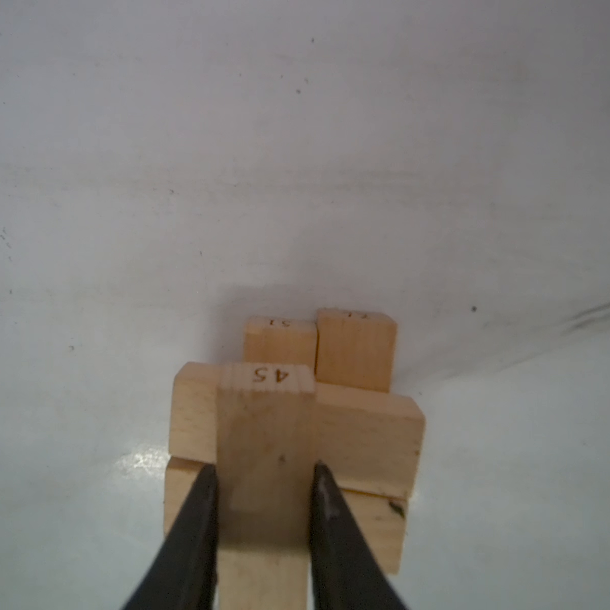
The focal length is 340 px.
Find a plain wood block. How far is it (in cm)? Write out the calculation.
Location: (356, 335)
Edges: (317, 345), (394, 353)
Apparent size = √((394 - 317)² + (353 - 345)²) = 77 px
True size ≈ 2.5 cm
Depth = focal length · true size / apparent size = 340 · 2.5 / 77 = 11.0 cm
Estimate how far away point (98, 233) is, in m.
0.129
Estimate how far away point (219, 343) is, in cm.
13.0
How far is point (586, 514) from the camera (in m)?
0.125
